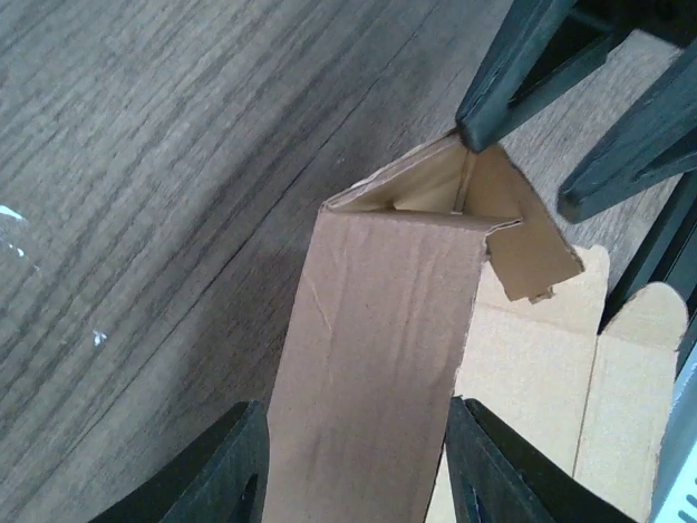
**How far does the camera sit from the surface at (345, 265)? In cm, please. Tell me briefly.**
About 11.6cm from the camera.

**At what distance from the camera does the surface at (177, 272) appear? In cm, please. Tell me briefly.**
Around 19.5cm.

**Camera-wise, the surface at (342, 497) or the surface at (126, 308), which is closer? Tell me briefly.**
Should be the surface at (342, 497).

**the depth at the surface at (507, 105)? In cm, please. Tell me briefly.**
Its depth is about 11.7cm.

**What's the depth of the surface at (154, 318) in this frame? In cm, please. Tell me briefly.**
That's 19.2cm.

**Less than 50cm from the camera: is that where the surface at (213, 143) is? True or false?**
true

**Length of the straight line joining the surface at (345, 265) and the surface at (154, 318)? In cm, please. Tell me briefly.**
It comes to 11.6cm.

